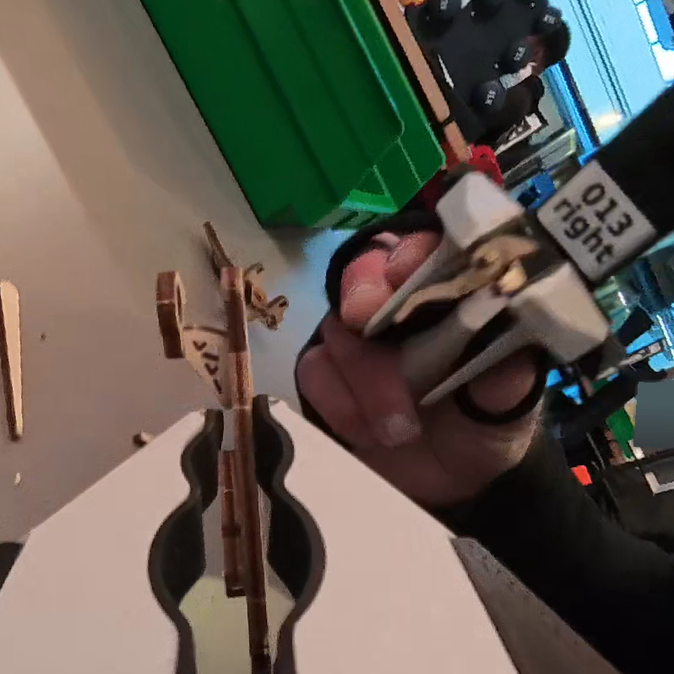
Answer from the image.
closer one? the wooden model @ x=238, y=459 / pixel x=73, y=278
=> the wooden model @ x=238, y=459
closer one? pixel x=530, y=175 / pixel x=489, y=48
=> pixel x=489, y=48
closer one? pixel x=286, y=519 / pixel x=306, y=171
=> pixel x=286, y=519
closer one? pixel x=501, y=287 / pixel x=404, y=101
=> pixel x=501, y=287
How much is the distance from pixel x=530, y=175 to the wooden model @ x=238, y=459?
=> 323.2 centimeters
How far off is pixel x=306, y=171 from pixel x=404, y=101?
=> 20.9 centimeters
